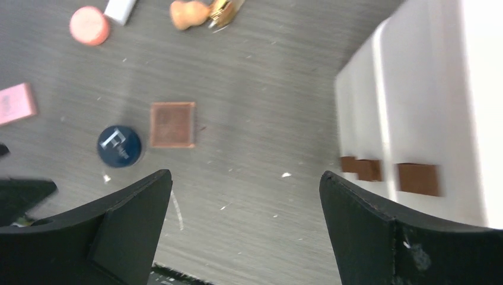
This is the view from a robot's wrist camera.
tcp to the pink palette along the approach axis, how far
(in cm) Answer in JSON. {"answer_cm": 22.3}
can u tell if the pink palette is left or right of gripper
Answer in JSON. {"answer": "left"}
